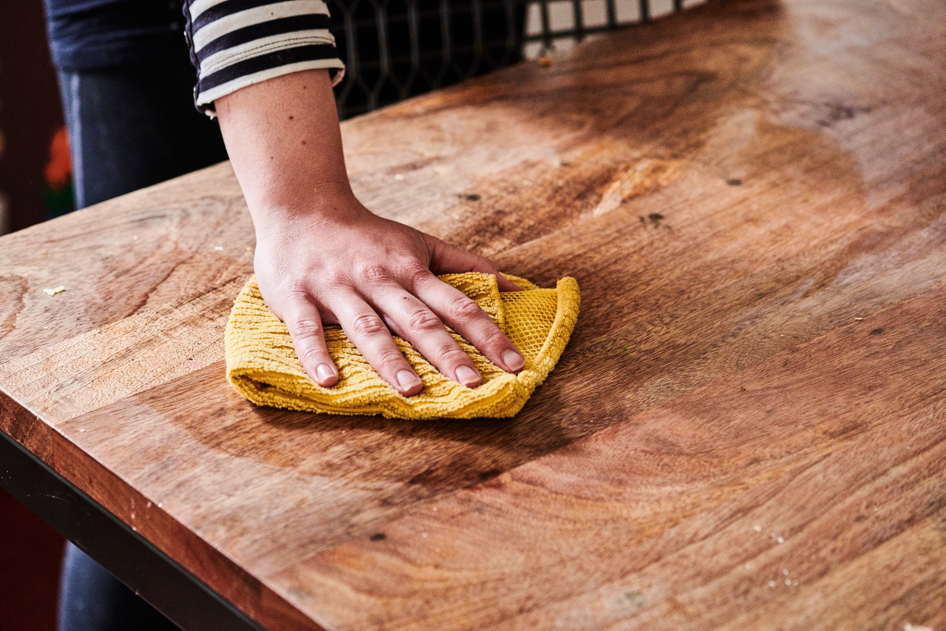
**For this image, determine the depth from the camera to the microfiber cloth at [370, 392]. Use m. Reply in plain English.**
Looking through the camera, the microfiber cloth at [370, 392] is about 0.652 m away.

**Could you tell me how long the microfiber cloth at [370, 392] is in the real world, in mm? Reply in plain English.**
The actual length of the microfiber cloth at [370, 392] is close to 180 mm.

